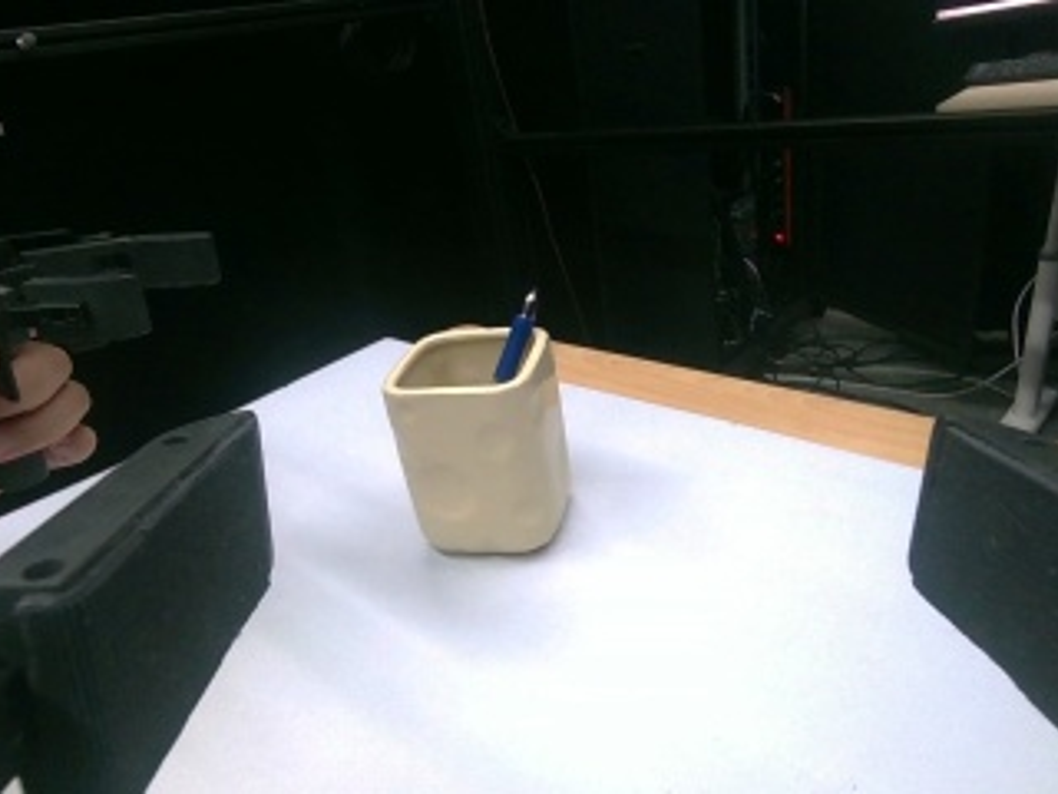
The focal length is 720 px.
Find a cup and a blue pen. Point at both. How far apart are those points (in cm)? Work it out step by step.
Cup: pixel (477, 428), depth ≈ 36.2 cm
Blue pen: pixel (520, 329), depth ≈ 41.1 cm
Difference across the image ≈ 5.9 cm
Depth difference = 41.1 - 36.2 = 4.9 cm
Straight-line distance = sqrt(difference across the image^2 + depth difference^2) = sqrt(5.9^2 + 4.9^2) = 7.7 cm
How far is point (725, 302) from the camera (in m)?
1.884
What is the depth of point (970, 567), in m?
0.080
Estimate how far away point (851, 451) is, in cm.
47.6
